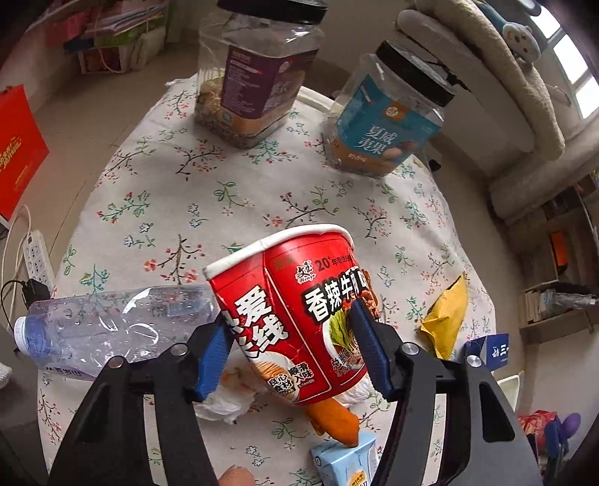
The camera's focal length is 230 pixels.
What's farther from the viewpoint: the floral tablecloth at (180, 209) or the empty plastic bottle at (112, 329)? the floral tablecloth
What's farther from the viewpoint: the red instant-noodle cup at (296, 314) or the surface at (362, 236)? the surface at (362, 236)
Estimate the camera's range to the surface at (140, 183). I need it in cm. 17.8 centimeters
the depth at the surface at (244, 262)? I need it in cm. 9.6 centimeters
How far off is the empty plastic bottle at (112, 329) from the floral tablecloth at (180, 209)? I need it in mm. 119 millimeters
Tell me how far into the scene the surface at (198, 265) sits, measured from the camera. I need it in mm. 174 millimeters
